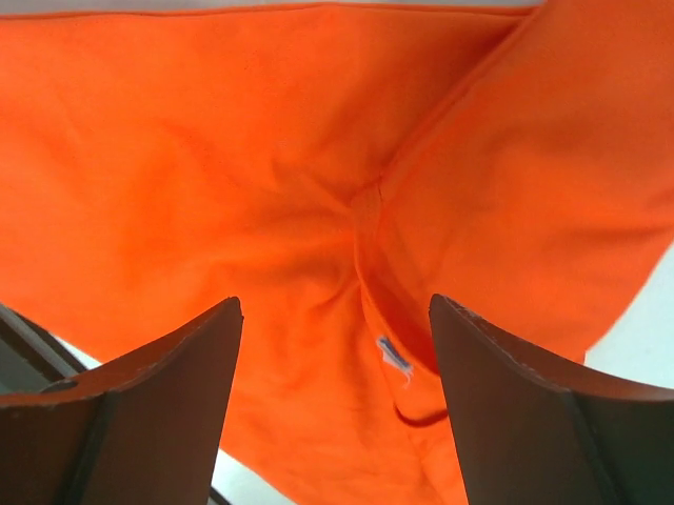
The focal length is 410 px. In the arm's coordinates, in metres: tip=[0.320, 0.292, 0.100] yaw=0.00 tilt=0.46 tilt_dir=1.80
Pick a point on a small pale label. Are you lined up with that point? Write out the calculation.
Small pale label: pixel (392, 356)
Where the gripper would land: (352, 232)
Error right in the picture ≈ 0.024 m
Error up in the picture ≈ -0.073 m
Picture right, in the arm's axes = (cos(yaw), sin(yaw)) = (cos(0.00), sin(0.00)) = (1.000, 0.000)
Picture up, in the arm's axes = (-sin(yaw), cos(yaw)) = (0.000, 1.000)
Move = error right * picture right + error up * picture up = 0.024 * (1.000, 0.000) + (-0.073) * (0.000, 1.000) = (0.024, -0.073) m
Goal = tip + move = (0.320, 0.292) + (0.024, -0.073) = (0.344, 0.219) m
Distance to move = sqrt(0.024^2 + (-0.073)^2) = 0.077 m
Lined up (within 0.02 m)? 0.077 >= 0.02, so no
